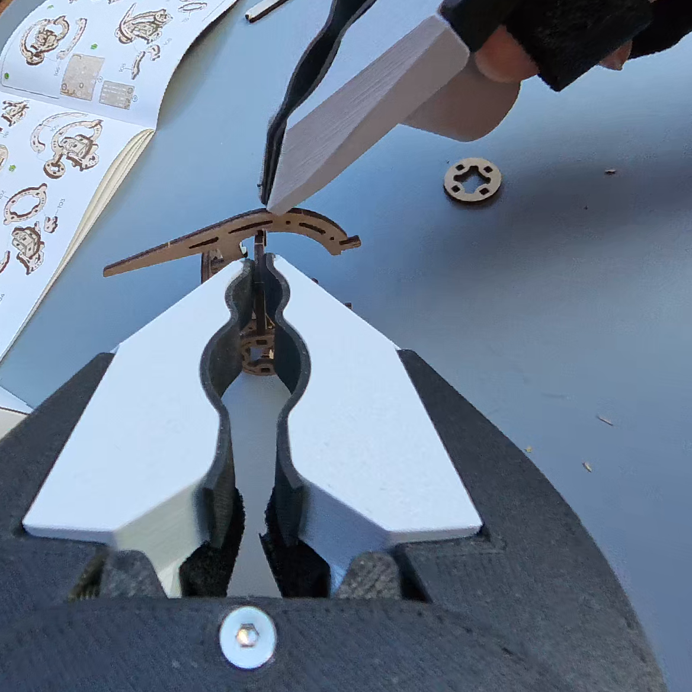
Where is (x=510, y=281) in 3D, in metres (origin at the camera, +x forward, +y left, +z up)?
(0.193, -0.058, 0.026)

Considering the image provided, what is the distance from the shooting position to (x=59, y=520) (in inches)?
2.42

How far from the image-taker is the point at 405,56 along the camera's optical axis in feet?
0.339

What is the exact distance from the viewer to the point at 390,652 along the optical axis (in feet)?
0.175

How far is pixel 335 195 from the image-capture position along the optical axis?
0.214 m

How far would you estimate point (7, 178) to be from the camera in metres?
0.229

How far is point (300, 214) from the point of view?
0.145 metres

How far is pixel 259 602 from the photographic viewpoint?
0.180 ft

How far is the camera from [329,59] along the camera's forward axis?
0.373 ft

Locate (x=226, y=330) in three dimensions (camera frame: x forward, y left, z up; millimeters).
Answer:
(99, 27, 4)

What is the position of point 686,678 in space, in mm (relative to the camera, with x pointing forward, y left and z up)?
(153, -85, -86)

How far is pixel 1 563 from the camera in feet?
0.184
